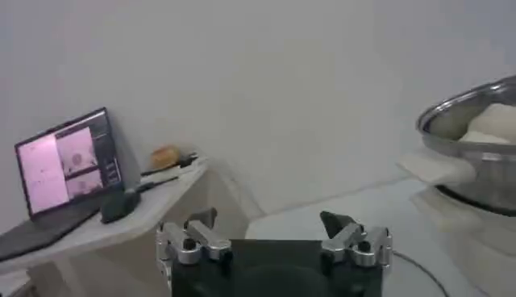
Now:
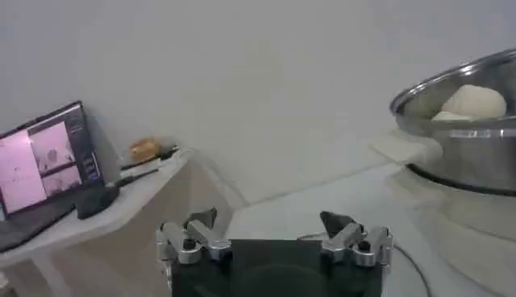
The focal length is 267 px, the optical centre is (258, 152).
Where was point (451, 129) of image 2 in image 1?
[483, 151]
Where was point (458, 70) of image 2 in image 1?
[487, 88]
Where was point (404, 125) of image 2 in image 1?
[432, 144]
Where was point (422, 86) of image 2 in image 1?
[449, 103]
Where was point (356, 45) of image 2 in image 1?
[379, 59]
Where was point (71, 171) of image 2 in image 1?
[93, 175]
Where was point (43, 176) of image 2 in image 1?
[67, 178]
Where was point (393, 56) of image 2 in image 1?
[416, 70]
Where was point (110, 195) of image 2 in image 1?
[133, 201]
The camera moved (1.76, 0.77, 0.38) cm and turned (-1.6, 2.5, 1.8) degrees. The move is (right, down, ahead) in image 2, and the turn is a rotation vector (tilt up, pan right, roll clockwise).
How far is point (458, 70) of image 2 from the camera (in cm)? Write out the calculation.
Same point in image 1: (487, 88)
Lens distortion: small
With the camera's turn undone = (487, 88) rotated by (1.6, -2.5, -1.8) degrees = (467, 76)
Parallax in x = 467 − 458 = 9 px, too small to triangulate
Depth ≈ 41.5 cm
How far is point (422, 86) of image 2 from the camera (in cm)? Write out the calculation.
Same point in image 1: (449, 103)
Lens distortion: small
With the camera's turn undone = (449, 103) rotated by (1.6, -2.5, -1.8) degrees = (431, 91)
Parallax in x = 431 − 422 = 9 px, too small to triangulate
Depth ≈ 41.2 cm
